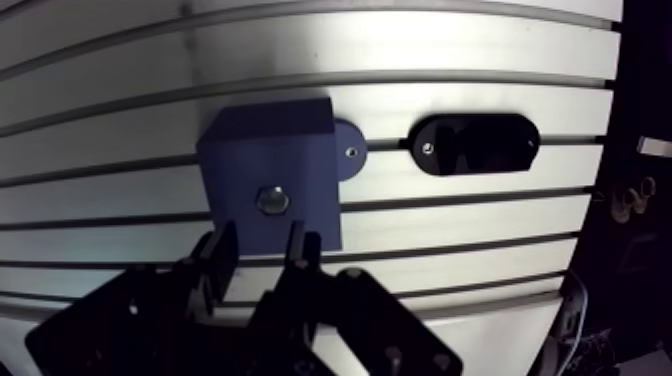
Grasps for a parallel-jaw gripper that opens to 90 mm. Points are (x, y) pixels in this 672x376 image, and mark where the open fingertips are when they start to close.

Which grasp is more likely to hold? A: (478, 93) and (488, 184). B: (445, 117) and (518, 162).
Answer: A

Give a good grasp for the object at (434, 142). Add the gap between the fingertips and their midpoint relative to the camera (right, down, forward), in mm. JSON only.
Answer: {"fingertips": [[469, 94], [489, 184]], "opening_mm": 75, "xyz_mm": [108, -41, 261]}

